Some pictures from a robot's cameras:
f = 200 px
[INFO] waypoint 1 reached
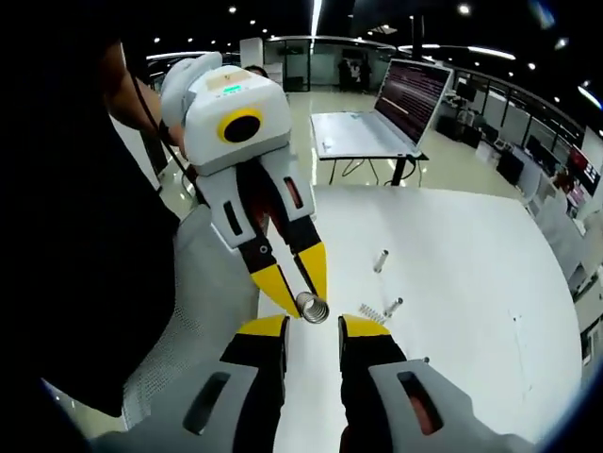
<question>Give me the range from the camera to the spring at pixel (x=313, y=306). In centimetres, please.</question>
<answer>13.5 cm</answer>
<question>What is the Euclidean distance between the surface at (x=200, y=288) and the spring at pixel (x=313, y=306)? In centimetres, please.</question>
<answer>18.8 cm</answer>
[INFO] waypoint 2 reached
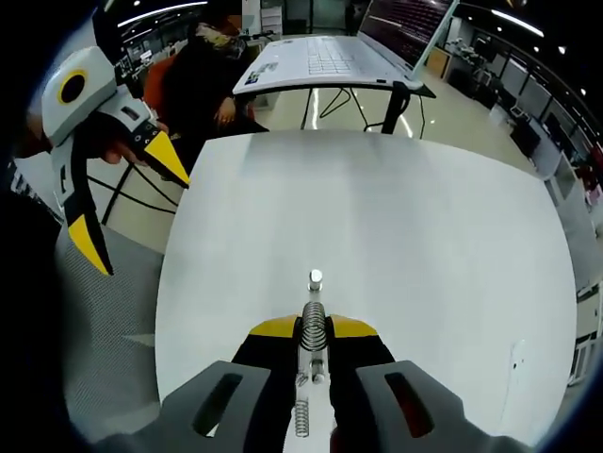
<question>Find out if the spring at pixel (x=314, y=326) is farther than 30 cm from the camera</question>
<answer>no</answer>
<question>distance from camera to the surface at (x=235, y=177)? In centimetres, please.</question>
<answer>30.1 cm</answer>
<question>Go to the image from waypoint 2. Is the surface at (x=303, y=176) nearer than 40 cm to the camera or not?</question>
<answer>yes</answer>
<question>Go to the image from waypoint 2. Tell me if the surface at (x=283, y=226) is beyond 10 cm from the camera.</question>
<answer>yes</answer>
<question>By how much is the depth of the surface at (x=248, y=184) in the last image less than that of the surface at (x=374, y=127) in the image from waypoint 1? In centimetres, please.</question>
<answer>23.4 cm</answer>
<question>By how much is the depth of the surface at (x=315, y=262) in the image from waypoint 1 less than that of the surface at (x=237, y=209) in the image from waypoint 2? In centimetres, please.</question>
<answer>12.9 cm</answer>
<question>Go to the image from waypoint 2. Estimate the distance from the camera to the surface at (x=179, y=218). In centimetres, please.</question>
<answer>27.0 cm</answer>
